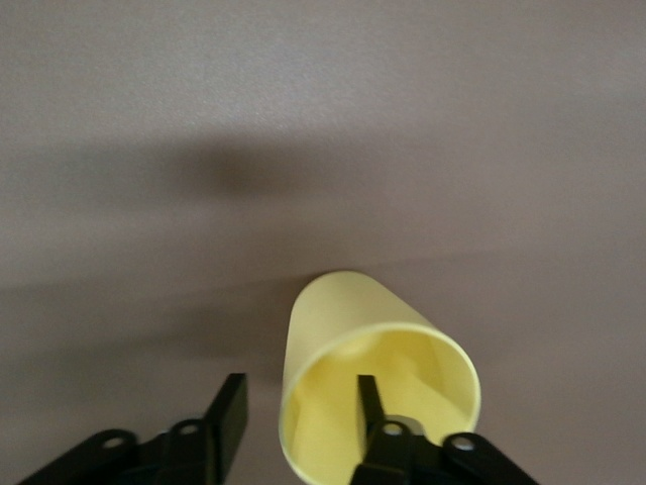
Prompt: 10 inches: is the point at column 410, row 65 farther than that from the camera?
Response: no

Prompt: In this picture, how far from the camera is the point at column 373, row 421?
Response: approx. 4.9 inches

Prompt: How much is the distance from the point at column 182, row 187 to the point at column 373, row 421?
Response: approx. 5.2 inches

Prompt: Which one is less deep in the scene, the point at column 538, row 114 or the point at column 617, row 357?
Response: the point at column 538, row 114

Prompt: How far does the camera sit from the point at column 182, row 187?
Response: approx. 7.3 inches

Prompt: Depth to the point at column 401, row 184, please.
Response: approx. 8.0 inches

